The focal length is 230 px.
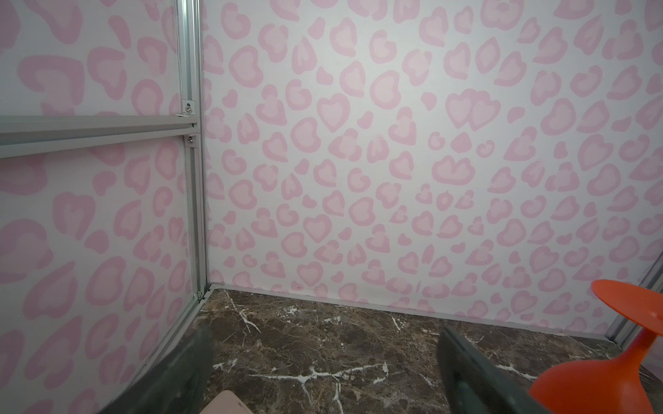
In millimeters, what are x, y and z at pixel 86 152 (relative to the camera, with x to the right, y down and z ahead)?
(-314, -68, 308)

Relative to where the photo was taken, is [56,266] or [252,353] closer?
[56,266]

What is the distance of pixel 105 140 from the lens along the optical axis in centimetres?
29.7

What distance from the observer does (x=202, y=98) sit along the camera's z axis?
0.497m

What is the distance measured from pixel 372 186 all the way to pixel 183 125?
42.5 centimetres

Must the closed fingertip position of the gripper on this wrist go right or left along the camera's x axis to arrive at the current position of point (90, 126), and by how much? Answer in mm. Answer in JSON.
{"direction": "left", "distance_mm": 274}

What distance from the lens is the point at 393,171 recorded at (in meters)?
0.555

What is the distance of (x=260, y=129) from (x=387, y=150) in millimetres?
295

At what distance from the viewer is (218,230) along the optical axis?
23.86 inches

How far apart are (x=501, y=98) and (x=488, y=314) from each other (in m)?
0.551

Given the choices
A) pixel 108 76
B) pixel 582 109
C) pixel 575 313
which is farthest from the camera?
pixel 575 313

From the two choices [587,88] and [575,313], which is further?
[575,313]

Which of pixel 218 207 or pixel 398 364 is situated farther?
pixel 218 207

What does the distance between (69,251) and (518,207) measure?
865 mm

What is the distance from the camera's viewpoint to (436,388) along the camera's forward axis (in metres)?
0.457

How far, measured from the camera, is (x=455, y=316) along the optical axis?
645mm

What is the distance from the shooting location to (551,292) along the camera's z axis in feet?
2.118

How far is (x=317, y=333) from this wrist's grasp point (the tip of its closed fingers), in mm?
493

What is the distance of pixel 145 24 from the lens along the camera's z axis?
1.217 ft

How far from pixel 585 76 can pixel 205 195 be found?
876 millimetres

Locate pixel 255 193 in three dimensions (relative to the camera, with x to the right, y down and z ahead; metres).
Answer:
(-0.167, -0.032, 0.573)

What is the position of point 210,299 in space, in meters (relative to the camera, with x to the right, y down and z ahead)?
(-0.280, 0.216, 0.578)

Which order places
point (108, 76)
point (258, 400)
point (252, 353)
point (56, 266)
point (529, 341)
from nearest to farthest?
point (56, 266)
point (108, 76)
point (258, 400)
point (252, 353)
point (529, 341)

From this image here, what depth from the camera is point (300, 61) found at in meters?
0.485

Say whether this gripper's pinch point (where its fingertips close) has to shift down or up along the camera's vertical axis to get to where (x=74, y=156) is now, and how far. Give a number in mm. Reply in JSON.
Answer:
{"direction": "up", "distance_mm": 111}

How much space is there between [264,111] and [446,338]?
0.522 meters

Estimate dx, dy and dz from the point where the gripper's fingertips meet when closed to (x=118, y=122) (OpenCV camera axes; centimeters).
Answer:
(-27.2, -15.6, 21.6)
